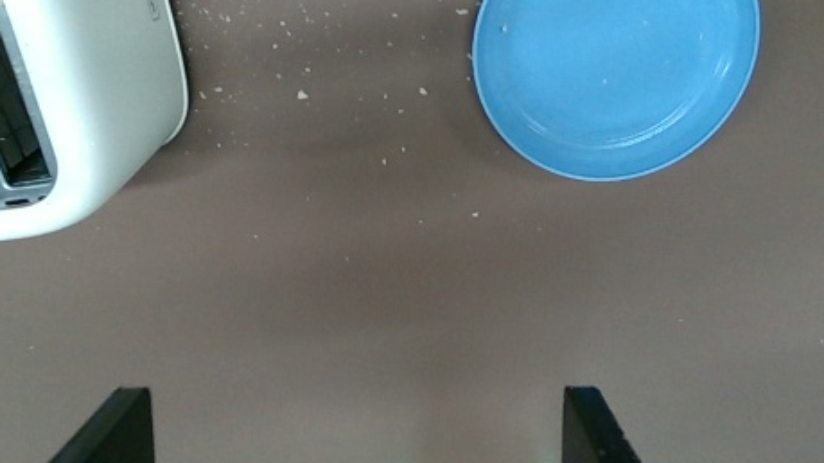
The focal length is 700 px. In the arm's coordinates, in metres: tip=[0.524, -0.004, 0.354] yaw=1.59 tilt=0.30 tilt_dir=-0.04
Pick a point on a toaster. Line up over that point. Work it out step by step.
Toaster: at (60, 6)
Where the gripper would land: (397, 34)
Error right in the picture ~ -0.161 m
Error up in the picture ~ 0.054 m
Picture right, in the arm's axes = (cos(yaw), sin(yaw)) = (cos(1.59), sin(1.59)) = (-0.019, 1.000)
Picture up, in the arm's axes = (-sin(yaw), cos(yaw)) = (-1.000, -0.019)
Move = error right * picture right + error up * picture up = -0.161 * (-0.019, 1.000) + 0.054 * (-1.000, -0.019) = (-0.051, -0.162) m
Goal = tip + move = (0.524, -0.004) + (-0.051, -0.162) = (0.473, -0.166) m
Distance to move = sqrt((-0.051)**2 + (-0.162)**2) = 0.170 m
Lined up to begin with (within 0.02 m)? 0.170 >= 0.02, so no
